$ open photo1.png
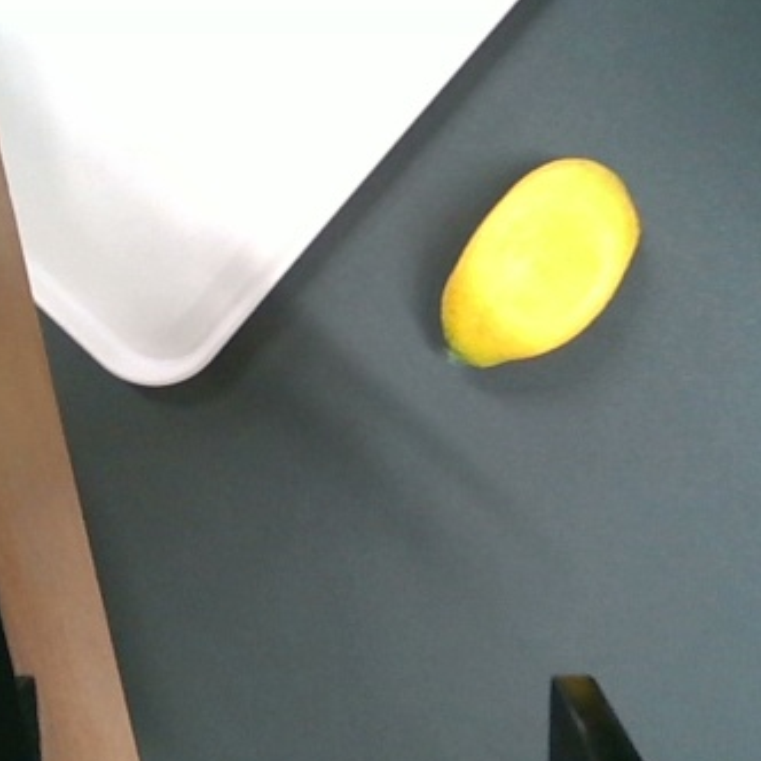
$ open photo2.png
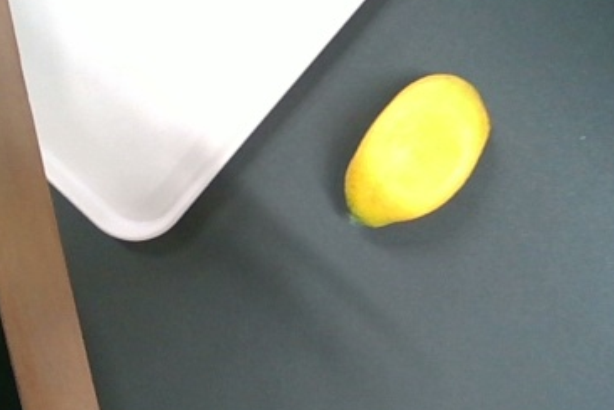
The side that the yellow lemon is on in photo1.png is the right.
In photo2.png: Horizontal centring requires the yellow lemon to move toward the left.
